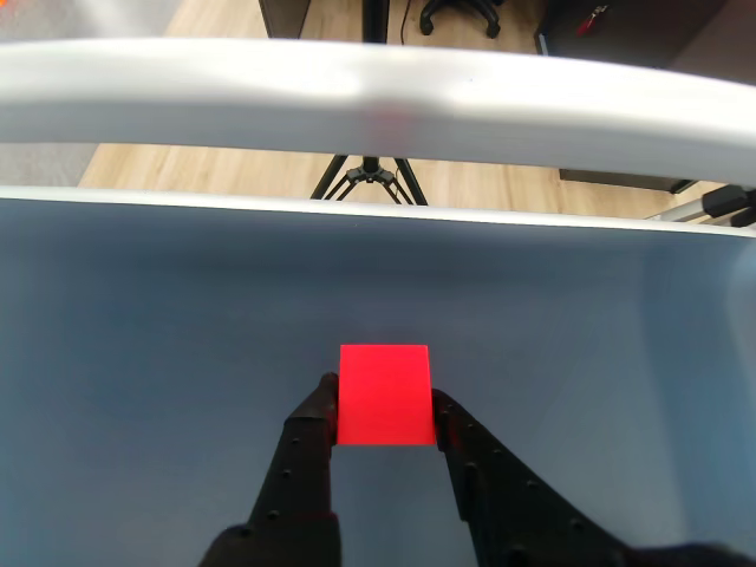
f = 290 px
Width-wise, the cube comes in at 3.7 cm.
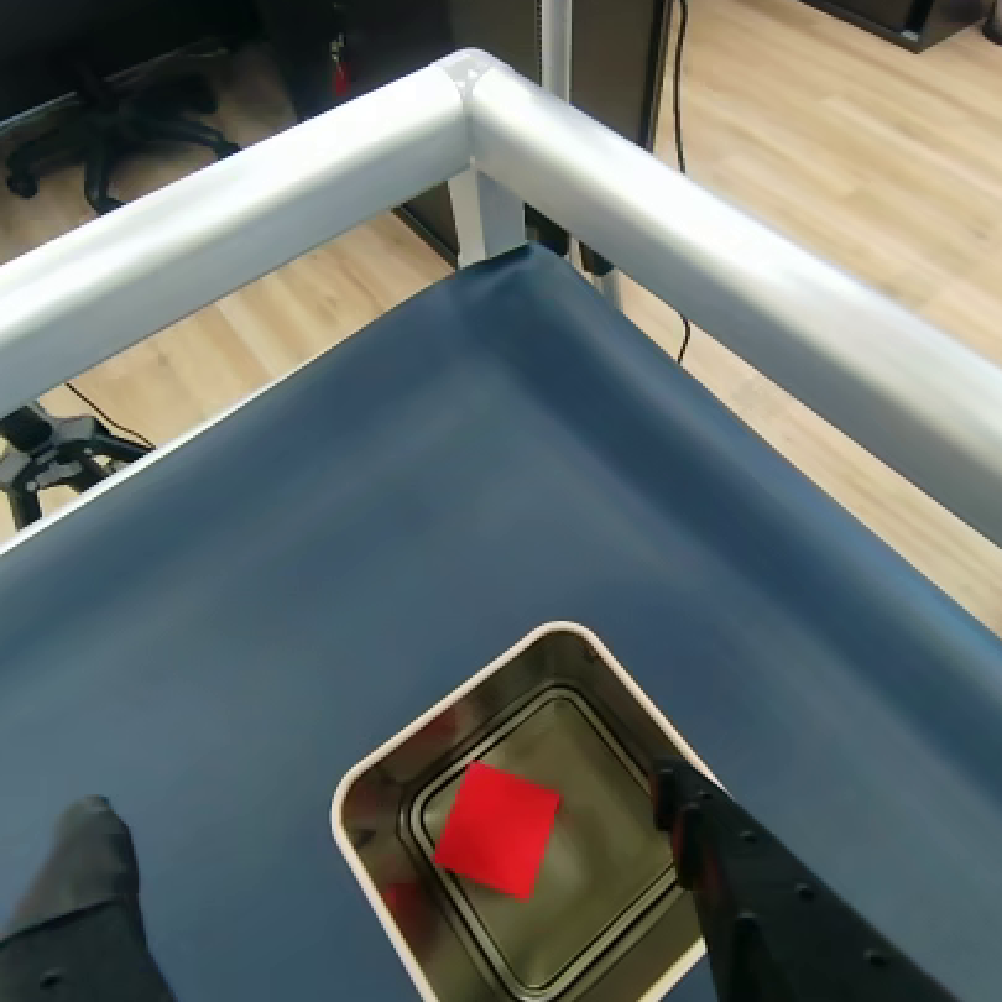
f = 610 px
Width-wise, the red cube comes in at 3.1 cm.
